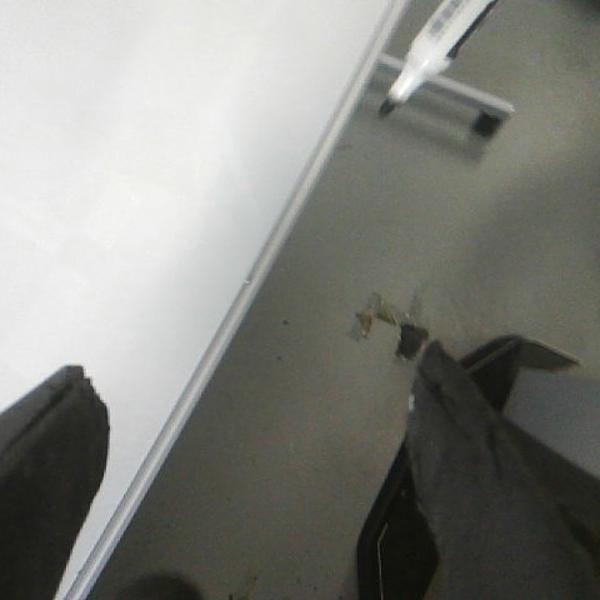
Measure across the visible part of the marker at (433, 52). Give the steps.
Physical size ≈ 1.4 cm
Opposite edges: (415, 39), (448, 64)
Size in the image = √((448 − 415)² + (64 − 39)²) = 41 px
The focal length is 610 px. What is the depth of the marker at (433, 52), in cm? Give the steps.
Depth = focal length × physical size / size in the image = 610 × 1.4 / 41 = 20.8 cm
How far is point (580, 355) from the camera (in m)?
1.11
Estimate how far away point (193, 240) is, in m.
0.44
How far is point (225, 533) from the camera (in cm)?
108.4
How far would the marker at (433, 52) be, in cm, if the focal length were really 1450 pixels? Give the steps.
Depth = focal length × physical size / size in the image = 1450 × 1.4 / 41 = 49.5 cm
